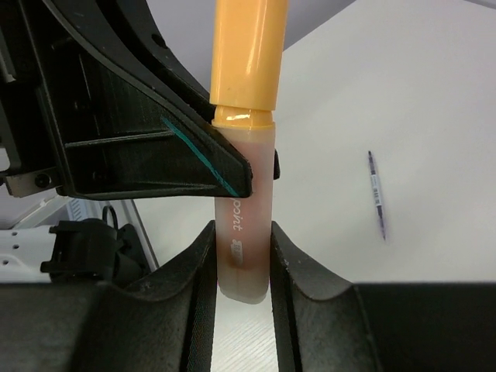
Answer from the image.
**From the viewpoint of someone standing in front of the camera but facing toward the lens, on which side, left or right, does the orange pen at column 250, row 27 sit relative to the dark pen at column 376, row 189?**
right

**If the orange pen at column 250, row 27 were in the middle of the frame, which direction, left or right, would the camera turn to put the dark pen at column 376, row 189 there instead?**
right

**If a depth image from this camera shows near things brighter, would the orange pen at column 250, row 27 appear darker than the dark pen at column 376, row 189?**
no

